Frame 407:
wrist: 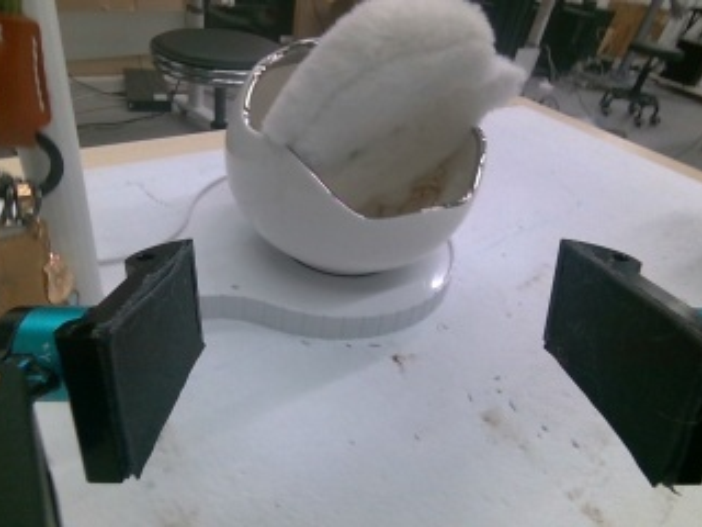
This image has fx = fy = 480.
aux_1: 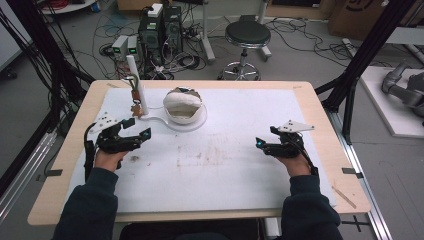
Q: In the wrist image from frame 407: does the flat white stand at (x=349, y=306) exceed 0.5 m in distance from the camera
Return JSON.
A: {"value": false}
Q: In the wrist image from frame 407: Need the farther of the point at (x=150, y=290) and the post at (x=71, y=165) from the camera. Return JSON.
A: {"value": "post at (x=71, y=165)"}
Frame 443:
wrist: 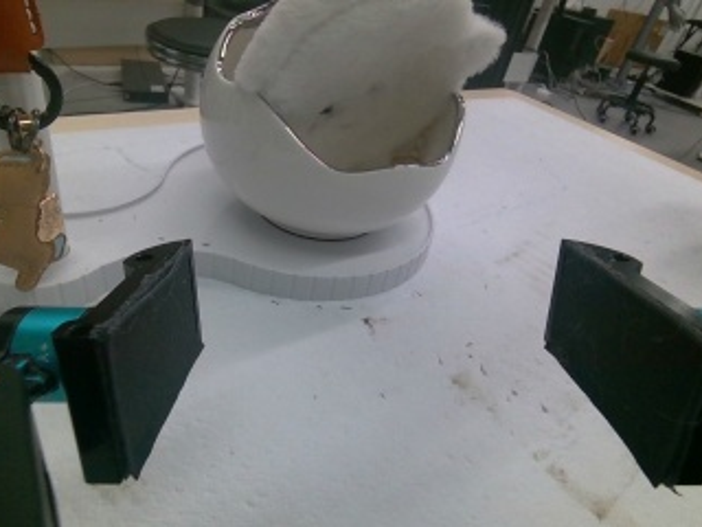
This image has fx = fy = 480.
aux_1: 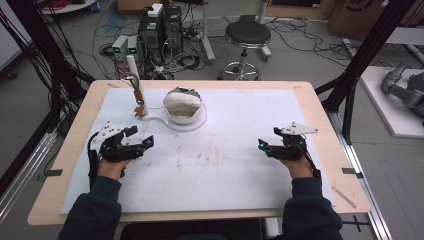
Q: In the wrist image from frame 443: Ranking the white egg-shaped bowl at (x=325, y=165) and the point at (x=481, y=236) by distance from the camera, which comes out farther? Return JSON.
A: {"value": "point at (x=481, y=236)"}
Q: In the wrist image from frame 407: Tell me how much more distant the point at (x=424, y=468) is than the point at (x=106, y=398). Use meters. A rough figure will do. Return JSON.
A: {"value_m": 0.13}
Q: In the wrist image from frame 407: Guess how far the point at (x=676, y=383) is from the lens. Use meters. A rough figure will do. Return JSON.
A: {"value_m": 0.07}
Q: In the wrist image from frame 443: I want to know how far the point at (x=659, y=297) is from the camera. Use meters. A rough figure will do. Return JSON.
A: {"value_m": 0.08}
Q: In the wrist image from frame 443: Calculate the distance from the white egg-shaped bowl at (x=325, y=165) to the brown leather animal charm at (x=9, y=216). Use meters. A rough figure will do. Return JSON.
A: {"value_m": 0.13}
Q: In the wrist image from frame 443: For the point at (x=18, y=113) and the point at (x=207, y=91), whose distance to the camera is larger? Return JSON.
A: {"value": "point at (x=207, y=91)"}
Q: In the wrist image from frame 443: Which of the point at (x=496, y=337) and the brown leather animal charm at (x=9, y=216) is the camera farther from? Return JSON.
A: {"value": "point at (x=496, y=337)"}
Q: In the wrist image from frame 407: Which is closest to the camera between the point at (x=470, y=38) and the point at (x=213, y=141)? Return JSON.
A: {"value": "point at (x=470, y=38)"}
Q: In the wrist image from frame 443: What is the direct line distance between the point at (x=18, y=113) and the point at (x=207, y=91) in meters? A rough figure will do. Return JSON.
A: {"value_m": 0.08}
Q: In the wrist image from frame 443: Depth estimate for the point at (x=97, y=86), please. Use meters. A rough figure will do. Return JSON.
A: {"value_m": 2.07}
